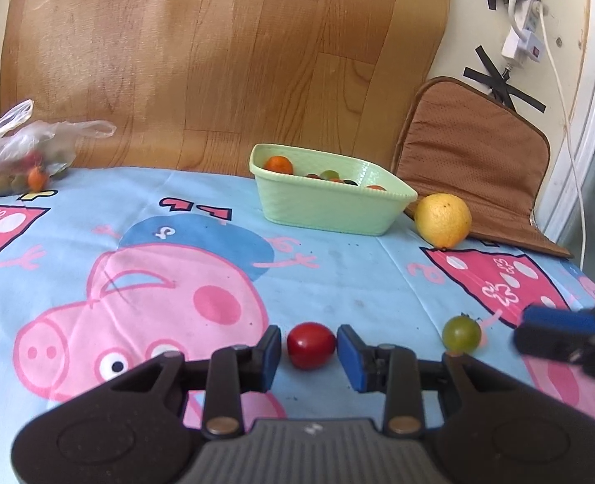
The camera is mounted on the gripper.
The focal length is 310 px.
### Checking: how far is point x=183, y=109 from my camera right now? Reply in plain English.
The scene depth at point x=183, y=109 is 40.9 centimeters.

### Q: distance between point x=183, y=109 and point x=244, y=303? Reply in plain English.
Going straight from point x=183, y=109 to point x=244, y=303 covers 35.0 centimeters.

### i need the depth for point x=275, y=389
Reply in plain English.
Point x=275, y=389 appears at a camera distance of 13.9 centimeters.

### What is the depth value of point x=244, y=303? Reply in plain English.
Point x=244, y=303 appears at a camera distance of 19.1 centimeters.

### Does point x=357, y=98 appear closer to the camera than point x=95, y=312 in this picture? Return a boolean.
False

